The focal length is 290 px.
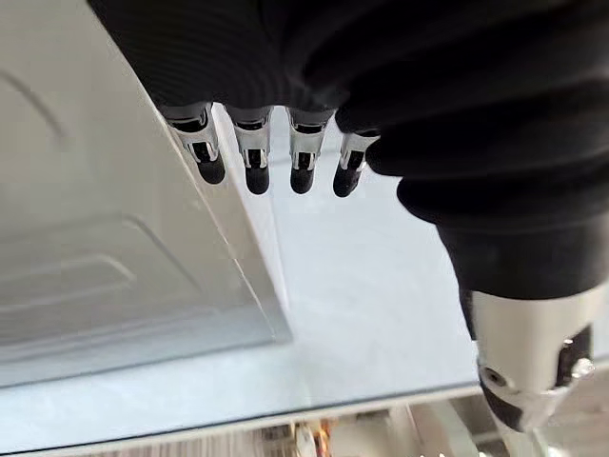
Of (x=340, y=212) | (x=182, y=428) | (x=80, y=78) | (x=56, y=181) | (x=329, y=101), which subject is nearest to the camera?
(x=329, y=101)

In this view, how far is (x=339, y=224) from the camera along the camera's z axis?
2.086 feet

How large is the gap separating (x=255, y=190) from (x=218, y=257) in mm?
69

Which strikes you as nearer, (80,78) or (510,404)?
(80,78)

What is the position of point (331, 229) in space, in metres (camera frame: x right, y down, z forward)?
(0.042, -0.017, 0.628)

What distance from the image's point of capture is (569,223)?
0.057 metres

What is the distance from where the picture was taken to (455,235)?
0.251ft

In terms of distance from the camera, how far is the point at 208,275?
243 millimetres

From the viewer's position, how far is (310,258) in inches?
23.13

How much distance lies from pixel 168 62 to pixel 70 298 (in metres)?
0.251

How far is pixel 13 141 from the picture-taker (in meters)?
0.117

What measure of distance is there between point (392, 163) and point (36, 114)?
0.451 feet

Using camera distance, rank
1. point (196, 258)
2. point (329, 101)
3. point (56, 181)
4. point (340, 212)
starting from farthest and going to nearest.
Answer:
point (340, 212) > point (196, 258) > point (56, 181) > point (329, 101)

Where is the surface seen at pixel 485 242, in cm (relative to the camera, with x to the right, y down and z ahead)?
(4.5, 0.1, 7.5)

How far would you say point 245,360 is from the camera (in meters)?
0.475

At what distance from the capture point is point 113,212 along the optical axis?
160 millimetres

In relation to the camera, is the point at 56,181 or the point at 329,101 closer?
the point at 329,101

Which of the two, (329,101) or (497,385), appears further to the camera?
(497,385)

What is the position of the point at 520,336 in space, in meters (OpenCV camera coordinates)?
(0.075, 0.036, 0.105)

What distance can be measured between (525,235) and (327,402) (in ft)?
1.451

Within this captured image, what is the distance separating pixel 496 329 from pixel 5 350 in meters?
0.449

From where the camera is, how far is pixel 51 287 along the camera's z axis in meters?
0.214
